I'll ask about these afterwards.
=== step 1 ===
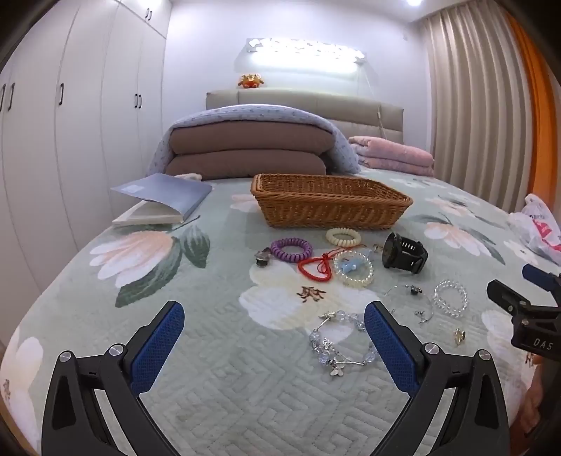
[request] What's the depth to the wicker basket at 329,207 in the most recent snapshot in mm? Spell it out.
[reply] three hundred twenty-seven millimetres
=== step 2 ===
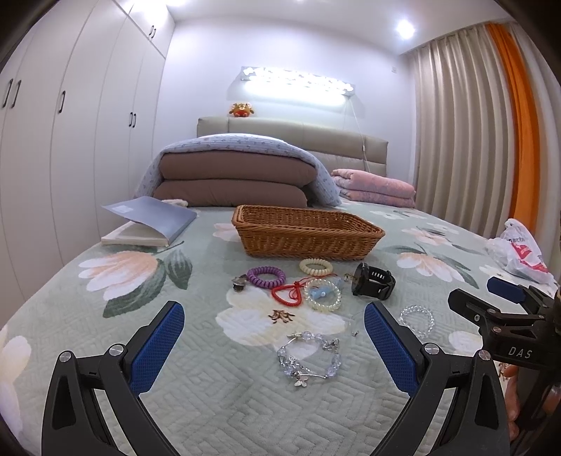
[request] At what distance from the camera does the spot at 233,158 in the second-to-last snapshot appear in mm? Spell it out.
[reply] seven hundred thirty-two millimetres
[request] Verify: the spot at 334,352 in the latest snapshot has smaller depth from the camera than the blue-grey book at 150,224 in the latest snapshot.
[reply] yep
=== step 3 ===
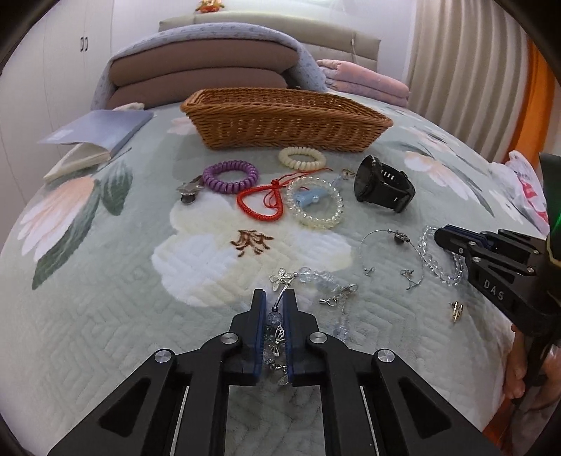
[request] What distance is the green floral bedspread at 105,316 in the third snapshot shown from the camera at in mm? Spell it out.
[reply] ninety-nine millimetres
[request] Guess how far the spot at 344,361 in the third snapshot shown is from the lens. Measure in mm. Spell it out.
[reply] sixty-four millimetres
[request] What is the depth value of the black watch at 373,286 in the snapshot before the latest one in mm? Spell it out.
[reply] two hundred sixty-four millimetres
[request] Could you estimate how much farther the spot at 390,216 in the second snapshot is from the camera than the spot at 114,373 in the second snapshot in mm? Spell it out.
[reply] nine hundred sixty millimetres
